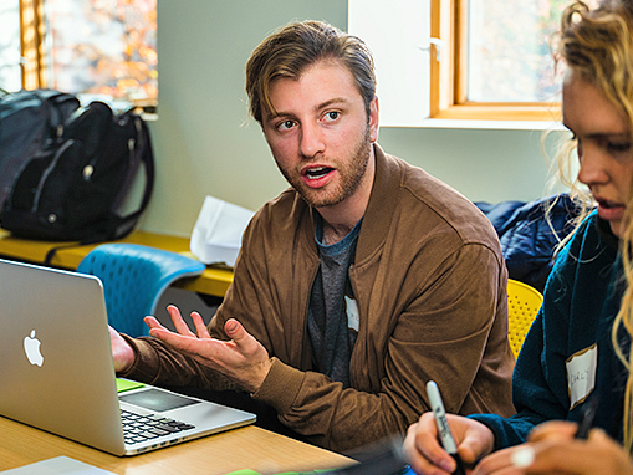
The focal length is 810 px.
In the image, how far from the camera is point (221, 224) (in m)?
2.67

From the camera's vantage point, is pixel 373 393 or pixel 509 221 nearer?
pixel 373 393

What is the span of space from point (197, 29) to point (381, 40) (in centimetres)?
85

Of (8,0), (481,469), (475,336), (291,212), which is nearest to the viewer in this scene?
(481,469)

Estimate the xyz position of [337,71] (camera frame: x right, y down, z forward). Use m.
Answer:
(0.04, -0.32, 1.56)

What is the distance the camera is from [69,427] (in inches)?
45.1

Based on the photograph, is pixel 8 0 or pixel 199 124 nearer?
pixel 199 124

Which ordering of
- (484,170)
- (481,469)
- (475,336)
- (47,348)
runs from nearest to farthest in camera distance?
(481,469)
(47,348)
(475,336)
(484,170)

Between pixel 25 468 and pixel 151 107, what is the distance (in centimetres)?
250

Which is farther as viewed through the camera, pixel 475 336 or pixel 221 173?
pixel 221 173

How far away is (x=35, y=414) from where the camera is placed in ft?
3.94

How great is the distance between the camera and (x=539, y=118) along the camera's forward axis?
2267mm

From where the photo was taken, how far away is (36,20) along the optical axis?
160 inches

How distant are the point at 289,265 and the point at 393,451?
26.1 inches

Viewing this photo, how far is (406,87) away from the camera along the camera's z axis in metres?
2.51

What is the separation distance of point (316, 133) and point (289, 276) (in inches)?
11.3

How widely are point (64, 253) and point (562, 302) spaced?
2168mm

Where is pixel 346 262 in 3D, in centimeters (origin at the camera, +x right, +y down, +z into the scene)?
(6, 5, 157)

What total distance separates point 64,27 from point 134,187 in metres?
1.14

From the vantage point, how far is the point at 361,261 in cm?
149

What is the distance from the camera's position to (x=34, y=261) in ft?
9.91

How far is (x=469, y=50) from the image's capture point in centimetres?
254

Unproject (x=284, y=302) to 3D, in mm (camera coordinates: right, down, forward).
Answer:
(-63, 128, 1598)
